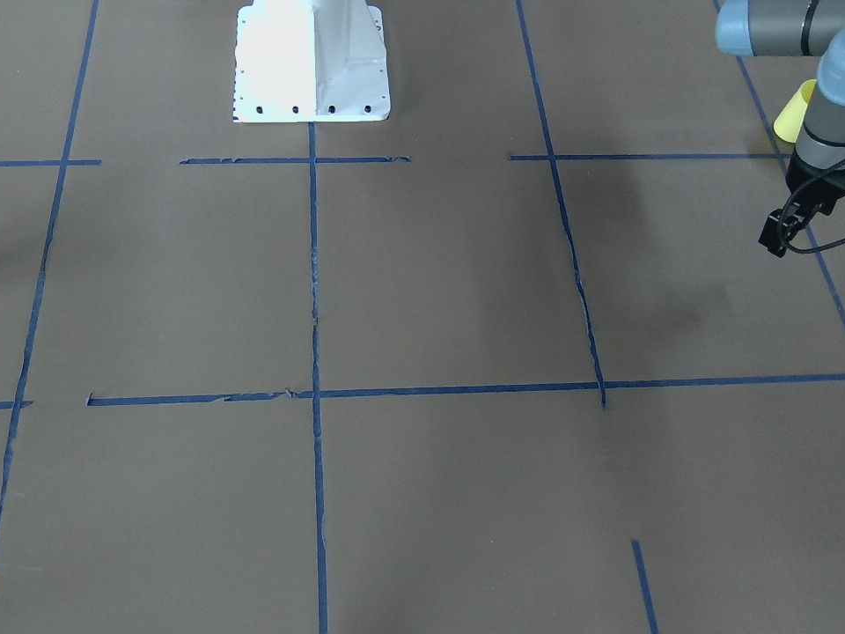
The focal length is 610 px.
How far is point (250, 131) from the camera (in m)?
1.017
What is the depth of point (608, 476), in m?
0.807
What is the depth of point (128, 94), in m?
1.034
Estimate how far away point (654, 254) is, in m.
0.955
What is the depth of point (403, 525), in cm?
77.1
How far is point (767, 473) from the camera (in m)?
0.817
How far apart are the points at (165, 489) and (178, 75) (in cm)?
70.5
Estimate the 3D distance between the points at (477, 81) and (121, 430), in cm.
82.2
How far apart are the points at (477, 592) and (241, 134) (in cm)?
77.3
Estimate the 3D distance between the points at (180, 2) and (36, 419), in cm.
79.4
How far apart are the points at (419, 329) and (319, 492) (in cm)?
26.9
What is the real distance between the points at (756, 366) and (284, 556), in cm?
71.4
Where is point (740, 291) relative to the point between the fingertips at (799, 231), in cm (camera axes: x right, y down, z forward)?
-3.0, 7.9, 8.3
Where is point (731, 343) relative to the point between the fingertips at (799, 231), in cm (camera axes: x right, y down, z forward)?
-6.7, 15.8, 4.6
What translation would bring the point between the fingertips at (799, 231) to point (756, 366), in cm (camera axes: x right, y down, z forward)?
-3.8, 19.1, 3.4
